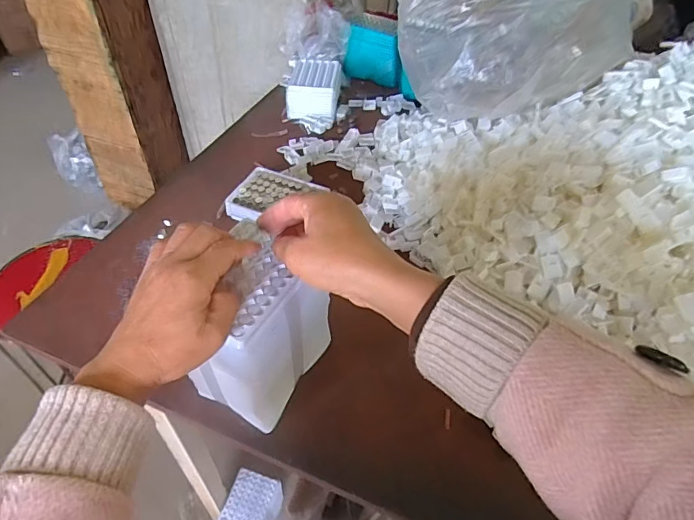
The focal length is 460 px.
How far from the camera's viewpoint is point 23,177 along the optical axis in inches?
78.84

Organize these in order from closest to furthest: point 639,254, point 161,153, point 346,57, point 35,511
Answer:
point 35,511 < point 639,254 < point 346,57 < point 161,153

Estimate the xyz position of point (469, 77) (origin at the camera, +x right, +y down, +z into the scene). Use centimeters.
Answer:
(16.4, -24.7, 62.6)

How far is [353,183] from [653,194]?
0.41 meters

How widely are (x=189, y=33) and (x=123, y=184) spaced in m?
0.55

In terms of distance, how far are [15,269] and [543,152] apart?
1058 mm

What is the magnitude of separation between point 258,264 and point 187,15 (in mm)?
1028

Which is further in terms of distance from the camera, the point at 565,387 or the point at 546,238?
the point at 546,238

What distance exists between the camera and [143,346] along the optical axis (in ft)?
0.99

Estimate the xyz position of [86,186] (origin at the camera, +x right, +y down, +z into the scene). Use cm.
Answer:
(-98.1, -27.8, 167.6)

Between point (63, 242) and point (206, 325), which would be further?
point (63, 242)

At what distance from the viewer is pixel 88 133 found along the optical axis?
53.76 inches

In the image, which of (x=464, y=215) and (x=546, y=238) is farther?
(x=464, y=215)

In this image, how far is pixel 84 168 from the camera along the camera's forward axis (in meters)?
1.63

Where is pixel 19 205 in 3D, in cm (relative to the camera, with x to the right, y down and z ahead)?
(-140.3, -23.6, 189.5)

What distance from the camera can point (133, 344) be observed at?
30.3 centimetres

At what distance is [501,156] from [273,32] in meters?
0.74

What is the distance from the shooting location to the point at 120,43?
114.5cm

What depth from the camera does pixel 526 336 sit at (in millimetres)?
272

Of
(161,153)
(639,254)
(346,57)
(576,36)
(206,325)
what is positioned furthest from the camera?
(161,153)

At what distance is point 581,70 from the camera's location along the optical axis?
0.62 meters

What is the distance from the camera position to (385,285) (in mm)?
303

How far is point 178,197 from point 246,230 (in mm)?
334
